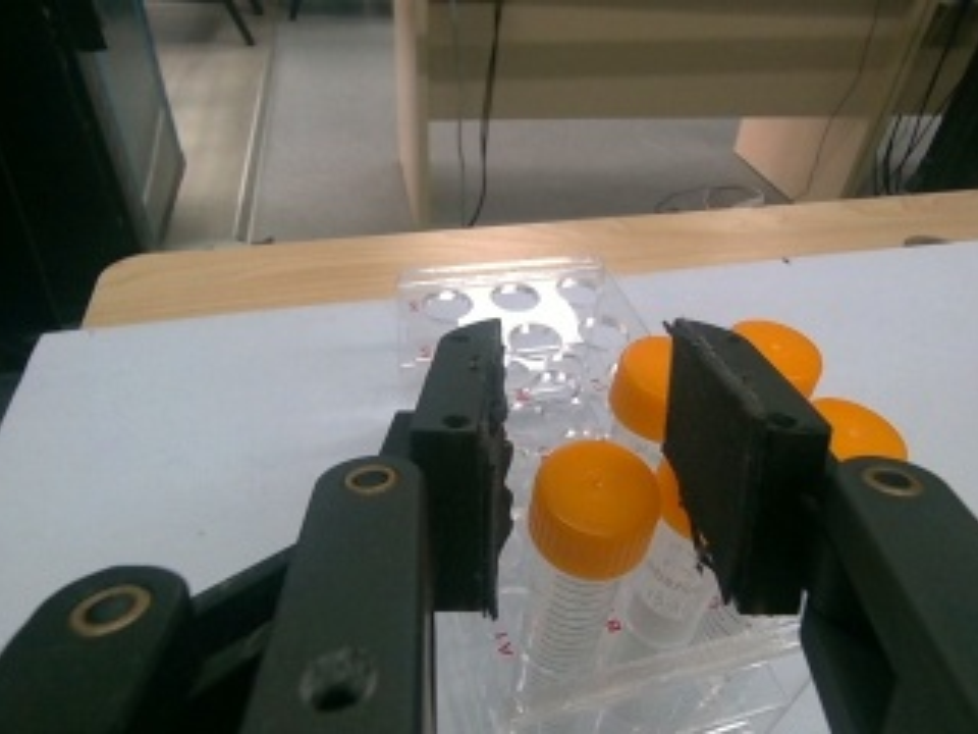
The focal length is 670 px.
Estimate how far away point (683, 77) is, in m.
1.474
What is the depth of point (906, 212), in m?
0.505
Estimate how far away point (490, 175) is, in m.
1.981
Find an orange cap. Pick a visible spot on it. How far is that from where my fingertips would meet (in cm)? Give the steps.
Where the fingertips would meet: pixel (575, 411), depth ≈ 11.4 cm
Orange cap: pixel (594, 512), depth ≈ 10.3 cm
Ahead = object depth − fingertip depth = 10.3 − 11.4 = -1.1 cm
Right of the fingertips ≈ 0.2 cm
Down from the fingertips ≈ 1.5 cm
Distance = √(ahead² + right² + down²) = √((-1.1)² + 0.2² + 1.5²) = 1.9 cm
